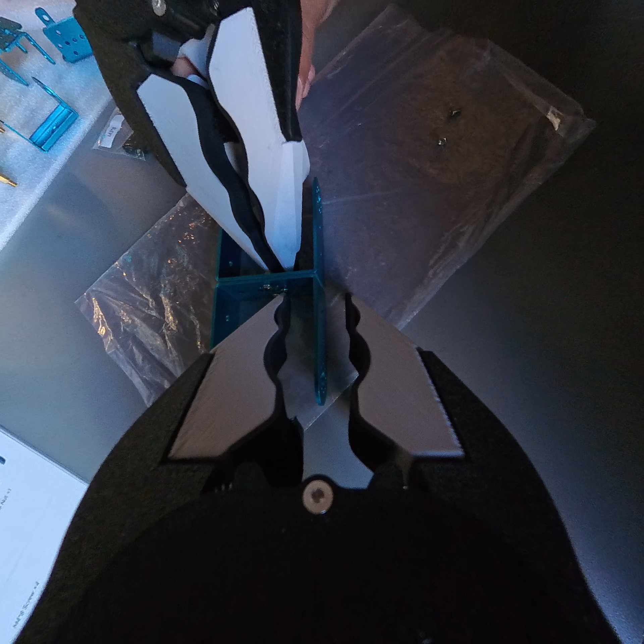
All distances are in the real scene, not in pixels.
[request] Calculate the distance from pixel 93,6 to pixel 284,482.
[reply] It's about 0.217 meters.
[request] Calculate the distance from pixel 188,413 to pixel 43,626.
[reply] It's about 0.038 meters.
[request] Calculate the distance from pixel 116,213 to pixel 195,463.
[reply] It's about 0.220 meters.
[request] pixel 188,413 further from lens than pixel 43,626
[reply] Yes
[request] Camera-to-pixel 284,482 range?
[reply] I'd say 0.139 meters.
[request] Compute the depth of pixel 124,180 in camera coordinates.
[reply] The depth is 0.209 meters.
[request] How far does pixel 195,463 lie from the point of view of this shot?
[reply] The depth is 0.061 meters.
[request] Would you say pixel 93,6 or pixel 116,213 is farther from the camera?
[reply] Farther: pixel 116,213
